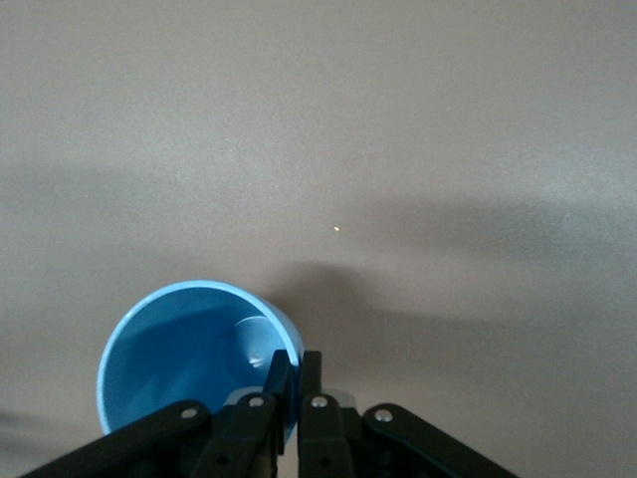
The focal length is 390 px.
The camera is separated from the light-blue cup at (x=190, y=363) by 195 millimeters.
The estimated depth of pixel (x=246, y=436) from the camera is 96 millimeters.
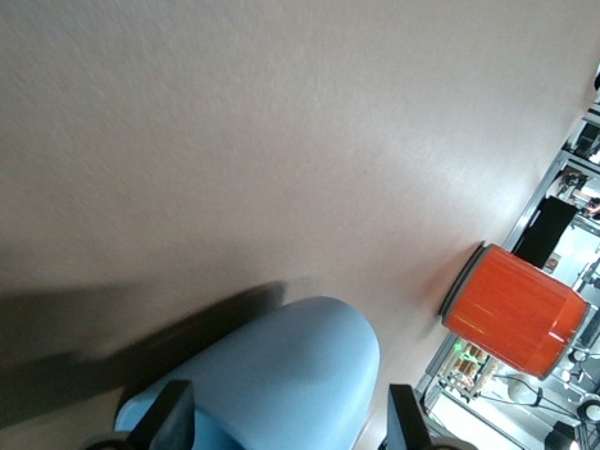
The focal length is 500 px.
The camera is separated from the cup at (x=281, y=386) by 174 millimeters.
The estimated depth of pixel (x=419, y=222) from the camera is 420 millimeters.
